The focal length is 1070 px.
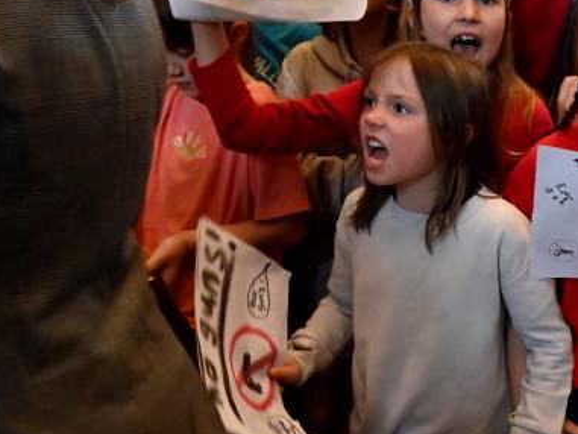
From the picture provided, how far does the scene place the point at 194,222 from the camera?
7.56 feet

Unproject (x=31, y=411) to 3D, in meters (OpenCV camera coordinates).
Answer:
(-0.28, 0.22, 1.25)

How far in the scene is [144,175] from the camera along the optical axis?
1.38m

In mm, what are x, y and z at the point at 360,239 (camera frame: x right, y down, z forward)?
(137, 42, 2057)

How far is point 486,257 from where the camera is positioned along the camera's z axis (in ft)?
6.34

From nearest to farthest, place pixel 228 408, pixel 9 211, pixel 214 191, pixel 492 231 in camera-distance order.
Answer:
pixel 9 211, pixel 228 408, pixel 492 231, pixel 214 191

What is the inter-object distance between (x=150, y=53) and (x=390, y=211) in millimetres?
796

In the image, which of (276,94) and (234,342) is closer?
(234,342)

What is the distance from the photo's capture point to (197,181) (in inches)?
91.3

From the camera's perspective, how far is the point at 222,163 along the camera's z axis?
2.32 m

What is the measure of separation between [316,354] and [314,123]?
0.49m

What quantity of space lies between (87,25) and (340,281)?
1026mm

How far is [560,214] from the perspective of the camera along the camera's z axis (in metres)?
1.82

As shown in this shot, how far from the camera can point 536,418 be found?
1914 mm

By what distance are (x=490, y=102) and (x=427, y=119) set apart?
151mm

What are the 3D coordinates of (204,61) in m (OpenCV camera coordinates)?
(-0.16, -0.30, 2.11)

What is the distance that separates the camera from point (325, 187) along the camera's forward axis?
8.00 feet

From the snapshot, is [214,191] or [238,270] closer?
[238,270]

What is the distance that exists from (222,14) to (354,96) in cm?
41

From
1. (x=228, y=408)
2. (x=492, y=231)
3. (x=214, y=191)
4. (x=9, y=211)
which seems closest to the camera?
(x=9, y=211)

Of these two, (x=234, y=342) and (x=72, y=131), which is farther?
(x=234, y=342)

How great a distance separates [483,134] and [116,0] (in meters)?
0.90

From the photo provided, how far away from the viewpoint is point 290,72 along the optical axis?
2.58m
